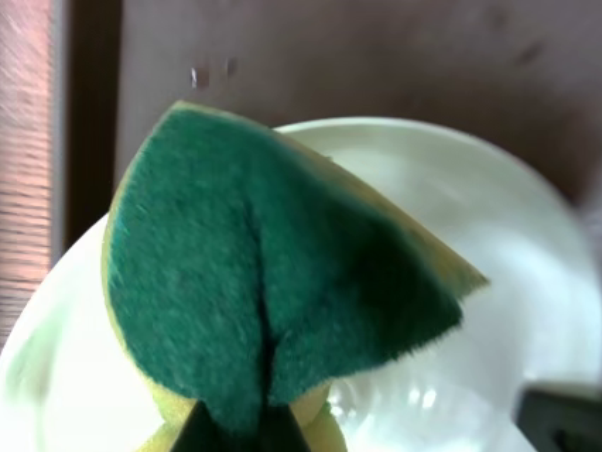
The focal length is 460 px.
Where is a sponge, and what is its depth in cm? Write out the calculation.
Pixel: (279, 283)
Edges: (121, 187), (377, 365)
Size in the image = √((377 - 121)² + (365 - 187)²) = 312 px
Real size ≈ 6.1 cm
Depth = focal length · real size / size in the image = 460 · 6.1 / 312 = 9.0 cm
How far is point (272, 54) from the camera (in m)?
0.12
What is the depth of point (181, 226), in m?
0.09
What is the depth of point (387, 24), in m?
0.12
